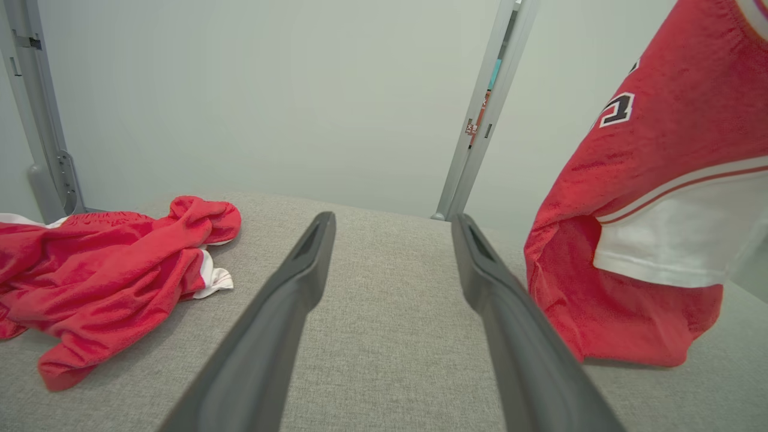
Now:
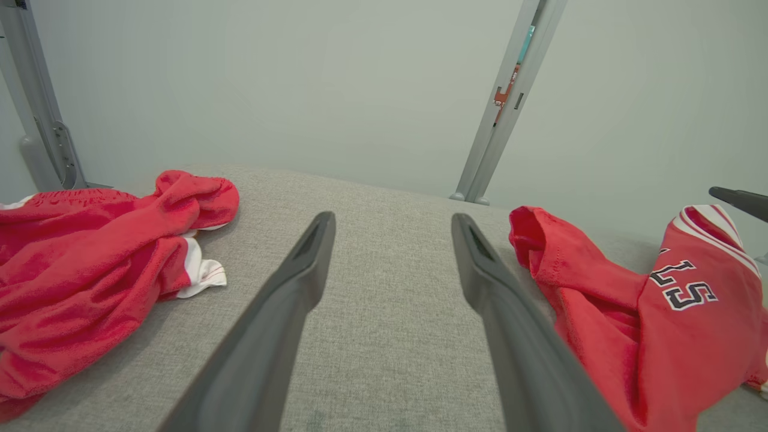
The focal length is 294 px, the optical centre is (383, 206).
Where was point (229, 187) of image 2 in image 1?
[232, 209]
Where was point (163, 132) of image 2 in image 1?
[163, 160]
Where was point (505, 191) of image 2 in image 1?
[480, 211]
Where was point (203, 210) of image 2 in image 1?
[214, 228]
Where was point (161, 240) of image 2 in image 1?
[184, 250]
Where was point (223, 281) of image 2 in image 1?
[230, 285]
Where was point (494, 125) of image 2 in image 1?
[467, 152]
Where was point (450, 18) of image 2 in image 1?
[424, 61]
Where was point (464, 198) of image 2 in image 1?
[444, 218]
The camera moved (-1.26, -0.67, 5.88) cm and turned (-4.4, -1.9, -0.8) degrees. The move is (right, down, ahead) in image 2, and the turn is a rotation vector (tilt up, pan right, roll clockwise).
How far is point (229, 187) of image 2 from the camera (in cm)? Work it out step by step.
Same point in image 1: (232, 209)
Lens distortion: small
Without the rotation = (232, 209) rotated by (4.4, 1.9, 0.8) degrees = (244, 185)
Parallax in x = 244 − 229 = 15 px
Pixels from centre = 244 − 383 = -139 px
Depth = (focal length × move right − pixels from centre × move ahead) / parallax = (294 × (-1.26) − (-139) × 5.88) / 15 = (-370.44 − (-817.32)) / 15 = 446.88 / 15 = 29.8 cm
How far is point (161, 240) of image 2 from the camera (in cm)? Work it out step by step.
Same point in image 1: (184, 250)
Lens distortion: small
Without the rotation = (184, 250) rotated by (4.4, 1.9, 0.8) degrees = (199, 224)
Parallax in x = 199 − 161 = 38 px
Pixels from centre = 199 − 383 = -184 px
Depth = (focal length × move right − pixels from centre × move ahead) / parallax = (294 × (-1.26) − (-184) × 5.88) / 38 = (-370.44 − (-1081.92)) / 38 = 711.48 / 38 = 18.7 cm
